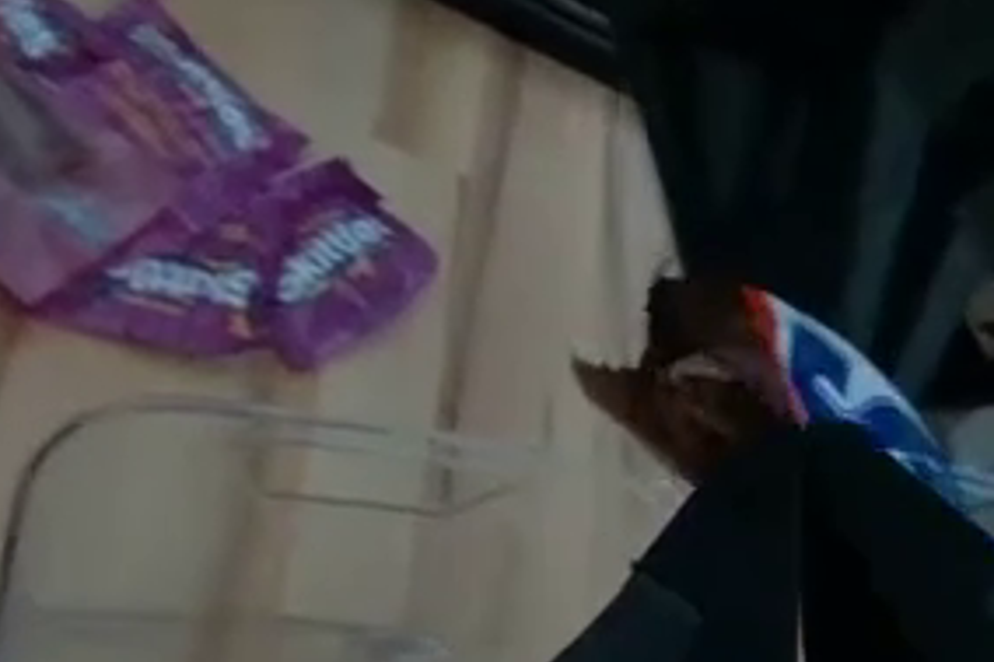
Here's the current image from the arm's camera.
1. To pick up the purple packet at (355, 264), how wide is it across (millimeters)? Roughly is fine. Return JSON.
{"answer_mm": 62}
